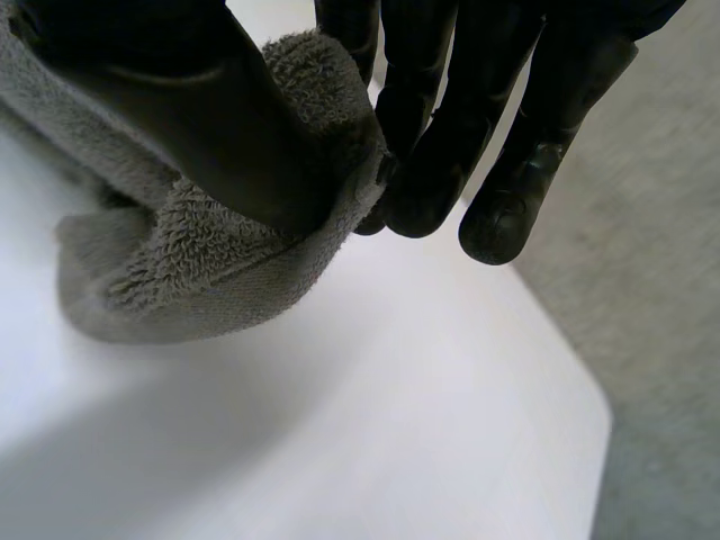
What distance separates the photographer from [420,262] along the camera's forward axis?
0.550 meters

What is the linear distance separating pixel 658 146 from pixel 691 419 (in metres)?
0.372

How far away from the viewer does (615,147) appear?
557mm

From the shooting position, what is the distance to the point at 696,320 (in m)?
0.564

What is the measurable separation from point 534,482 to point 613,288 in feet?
0.973

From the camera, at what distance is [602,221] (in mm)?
591

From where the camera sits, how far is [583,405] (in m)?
0.603

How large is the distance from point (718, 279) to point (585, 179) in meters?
0.198

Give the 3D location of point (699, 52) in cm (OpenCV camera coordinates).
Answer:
(38.0, -23.7, 48.7)

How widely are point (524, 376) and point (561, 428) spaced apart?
74 millimetres

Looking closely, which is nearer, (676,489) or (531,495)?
(531,495)

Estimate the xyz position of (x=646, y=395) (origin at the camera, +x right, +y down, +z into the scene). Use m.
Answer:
(0.412, 0.184, 0.624)

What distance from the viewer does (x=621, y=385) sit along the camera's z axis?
639 mm

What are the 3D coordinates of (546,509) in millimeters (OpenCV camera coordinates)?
(196, 250, 452)

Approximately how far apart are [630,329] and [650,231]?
0.461ft

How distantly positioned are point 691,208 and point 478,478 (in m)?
0.413

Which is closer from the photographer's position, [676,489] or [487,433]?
[487,433]

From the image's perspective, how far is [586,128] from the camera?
56.8 cm

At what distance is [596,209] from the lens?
591 mm

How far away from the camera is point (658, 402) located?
0.617 meters
